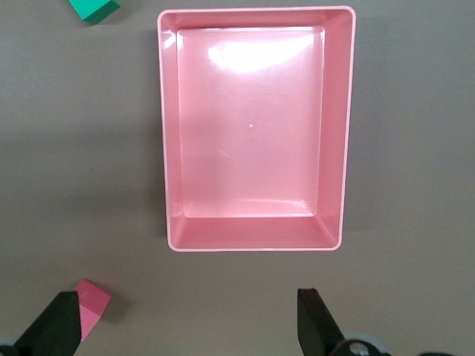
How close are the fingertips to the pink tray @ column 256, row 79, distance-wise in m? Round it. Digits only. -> 0.44
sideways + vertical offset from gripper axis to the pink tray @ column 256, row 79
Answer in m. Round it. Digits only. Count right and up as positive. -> (0.08, 0.13)
